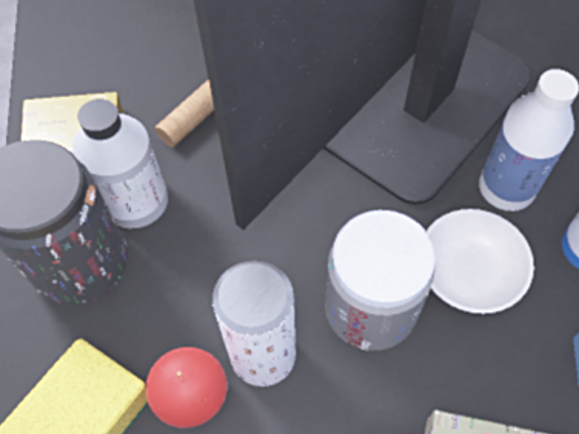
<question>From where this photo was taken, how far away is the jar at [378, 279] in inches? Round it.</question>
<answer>It's roughly 19 inches from the lens.</answer>
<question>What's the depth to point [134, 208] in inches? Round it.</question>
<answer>Around 24 inches.</answer>
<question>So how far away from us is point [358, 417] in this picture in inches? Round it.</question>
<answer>Around 21 inches.</answer>
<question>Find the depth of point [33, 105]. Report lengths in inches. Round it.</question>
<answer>26 inches, roughly.</answer>
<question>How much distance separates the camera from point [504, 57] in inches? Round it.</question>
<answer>Around 28 inches.</answer>
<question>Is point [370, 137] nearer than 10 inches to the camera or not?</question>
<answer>no</answer>
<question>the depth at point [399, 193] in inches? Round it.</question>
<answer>25 inches from the camera.</answer>
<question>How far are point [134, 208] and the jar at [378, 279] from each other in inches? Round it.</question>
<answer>About 9 inches apart.</answer>
